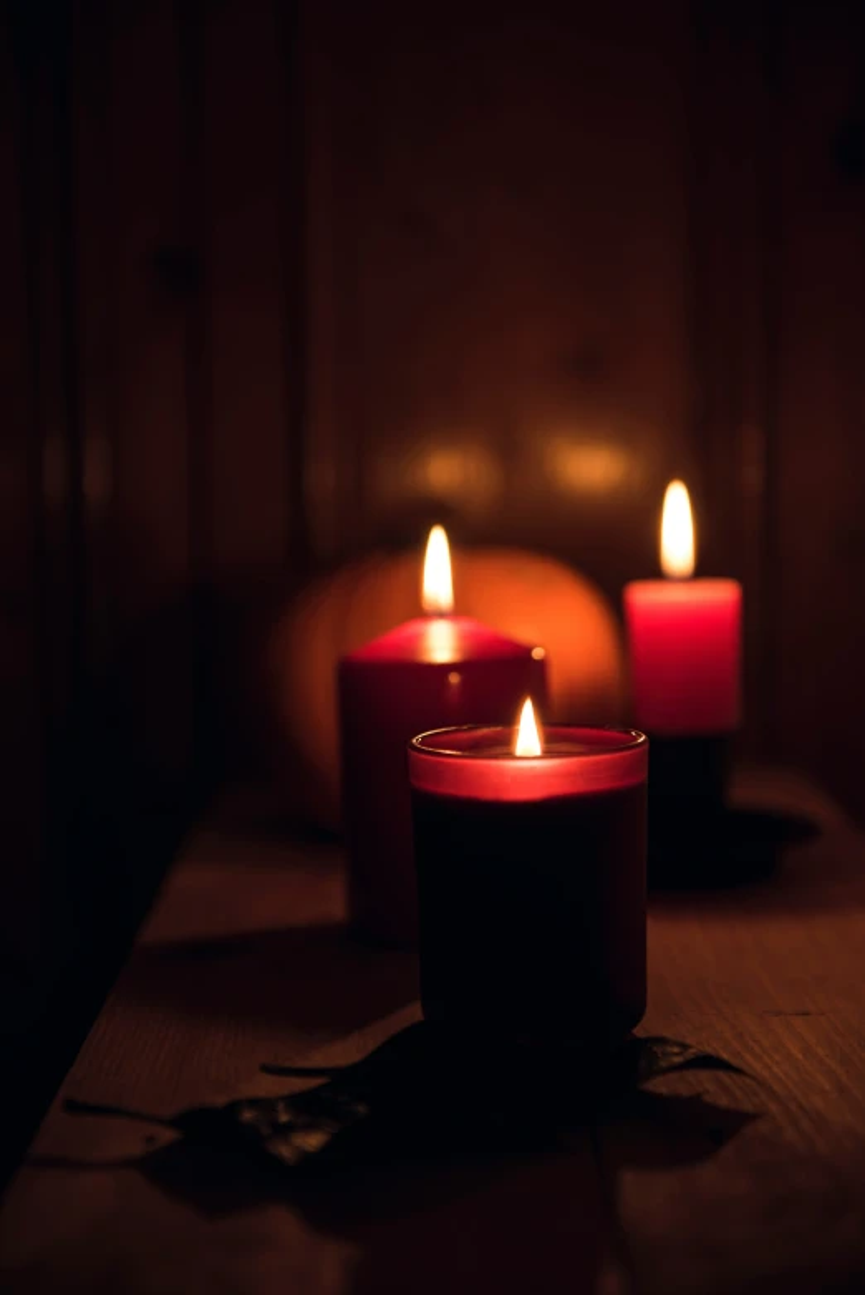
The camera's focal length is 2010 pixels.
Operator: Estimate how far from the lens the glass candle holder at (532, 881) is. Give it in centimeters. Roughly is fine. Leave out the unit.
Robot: 59
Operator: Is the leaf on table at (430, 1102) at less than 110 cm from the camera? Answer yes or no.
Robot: yes
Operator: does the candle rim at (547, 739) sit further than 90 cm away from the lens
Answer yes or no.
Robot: no
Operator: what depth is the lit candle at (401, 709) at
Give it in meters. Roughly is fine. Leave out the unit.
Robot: 0.72
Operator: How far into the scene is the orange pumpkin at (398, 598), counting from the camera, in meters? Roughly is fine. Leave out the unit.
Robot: 0.92
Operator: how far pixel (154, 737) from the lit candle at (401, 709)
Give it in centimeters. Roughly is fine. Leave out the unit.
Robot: 41
